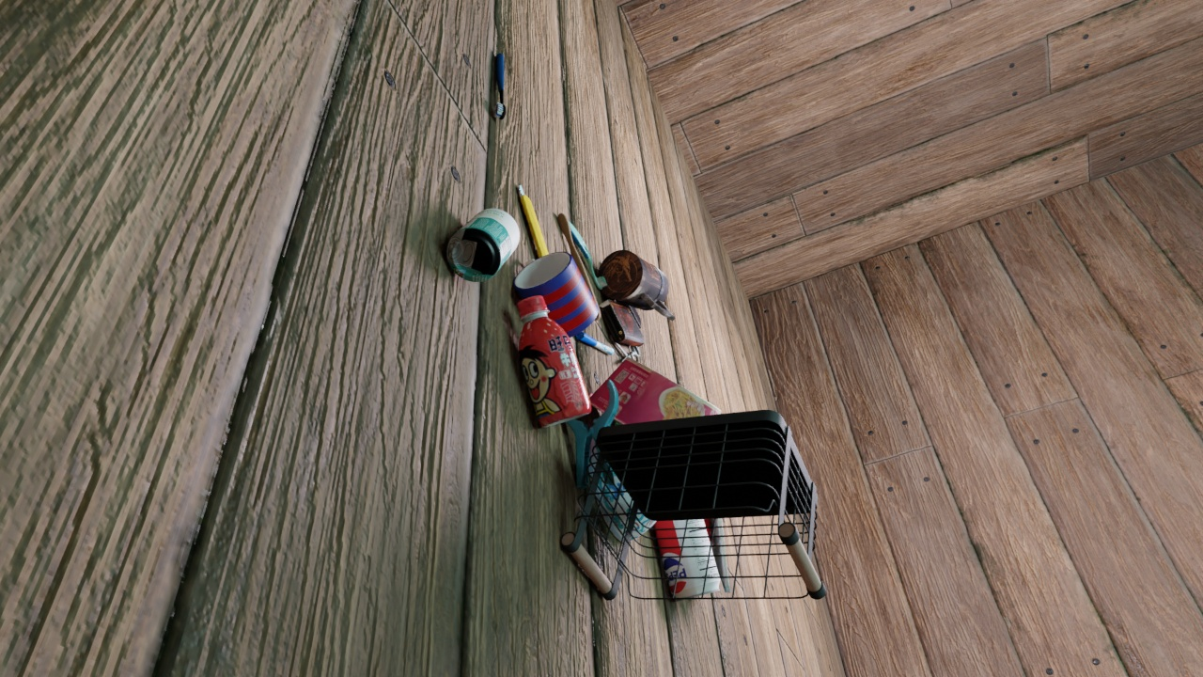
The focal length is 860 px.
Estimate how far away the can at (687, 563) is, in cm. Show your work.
Edges: (677, 520), (697, 597)
Physical size across the line of sight ~ 11.0 cm
Size in pixels = sqrt((697 - 677)**2 + (597 - 520)**2) = 80 px
Depth = focal length * physical size / size in pixels = 860 * 11.0 / 80 = 118.2 cm
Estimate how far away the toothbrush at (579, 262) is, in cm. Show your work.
Edges: (558, 213), (599, 299)
Physical size across the line of sight ~ 13.9 cm
Size in pixels = sqrt((599 - 558)**2 + (299 - 213)**2) = 95 px
Depth = focal length * physical size / size in pixels = 860 * 13.9 / 95 = 125.8 cm
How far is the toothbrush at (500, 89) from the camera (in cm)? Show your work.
Edges: (499, 52), (500, 119)
Physical size across the line of sight ~ 9.3 cm
Size in pixels = sqrt((500 - 499)**2 + (119 - 52)**2) = 67 px
Depth = focal length * physical size / size in pixels = 860 * 9.3 / 67 = 119.4 cm
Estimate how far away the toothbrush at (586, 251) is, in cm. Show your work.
Edges: (568, 222), (603, 288)
Physical size across the line of sight ~ 11.4 cm
Size in pixels = sqrt((603 - 568)**2 + (288 - 222)**2) = 75 px
Depth = focal length * physical size / size in pixels = 860 * 11.4 / 75 = 130.7 cm
